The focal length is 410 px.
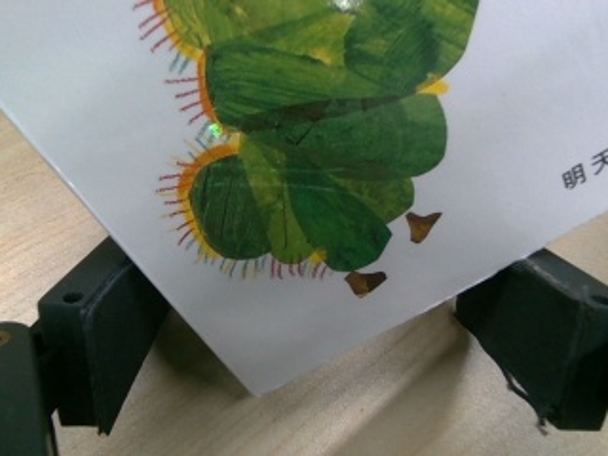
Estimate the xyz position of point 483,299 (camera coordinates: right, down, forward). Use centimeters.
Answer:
(3.6, 1.4, 8.5)

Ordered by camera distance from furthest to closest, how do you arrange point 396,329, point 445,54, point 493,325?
point 396,329
point 493,325
point 445,54

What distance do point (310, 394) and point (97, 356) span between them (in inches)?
2.03

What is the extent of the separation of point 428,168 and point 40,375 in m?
0.065

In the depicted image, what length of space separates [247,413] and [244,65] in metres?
0.075

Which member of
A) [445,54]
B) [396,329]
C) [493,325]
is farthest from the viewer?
[396,329]

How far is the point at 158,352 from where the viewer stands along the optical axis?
9.8cm

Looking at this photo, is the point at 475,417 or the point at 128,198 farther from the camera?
the point at 475,417

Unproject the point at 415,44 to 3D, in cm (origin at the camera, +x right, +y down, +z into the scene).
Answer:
(1.5, -2.5, 5.6)

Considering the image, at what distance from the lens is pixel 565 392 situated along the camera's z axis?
0.067 metres

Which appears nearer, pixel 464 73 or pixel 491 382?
pixel 464 73

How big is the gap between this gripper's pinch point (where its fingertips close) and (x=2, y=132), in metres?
0.105

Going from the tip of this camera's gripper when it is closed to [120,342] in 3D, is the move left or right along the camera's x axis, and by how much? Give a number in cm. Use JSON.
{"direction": "left", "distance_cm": 3.4}

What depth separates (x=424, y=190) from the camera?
6.5 cm

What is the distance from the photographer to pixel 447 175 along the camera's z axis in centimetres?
6.4

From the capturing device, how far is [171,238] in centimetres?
6.2

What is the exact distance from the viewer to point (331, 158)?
6.1 centimetres

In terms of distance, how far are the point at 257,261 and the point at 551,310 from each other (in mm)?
48

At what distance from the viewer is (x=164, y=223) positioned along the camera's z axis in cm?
6.1

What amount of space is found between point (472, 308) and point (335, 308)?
1.54 inches

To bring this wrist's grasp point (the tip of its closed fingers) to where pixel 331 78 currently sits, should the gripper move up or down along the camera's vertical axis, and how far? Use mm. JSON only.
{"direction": "up", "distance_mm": 28}

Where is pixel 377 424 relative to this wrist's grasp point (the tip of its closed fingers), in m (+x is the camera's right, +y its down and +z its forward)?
(0.014, 0.037, -0.019)

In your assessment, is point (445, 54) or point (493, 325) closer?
point (445, 54)

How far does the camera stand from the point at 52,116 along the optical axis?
0.173 ft

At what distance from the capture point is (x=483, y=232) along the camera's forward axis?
0.228 ft

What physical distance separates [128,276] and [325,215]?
0.036 m

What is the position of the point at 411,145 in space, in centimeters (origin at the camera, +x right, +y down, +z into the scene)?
(1.6, -1.2, 6.2)
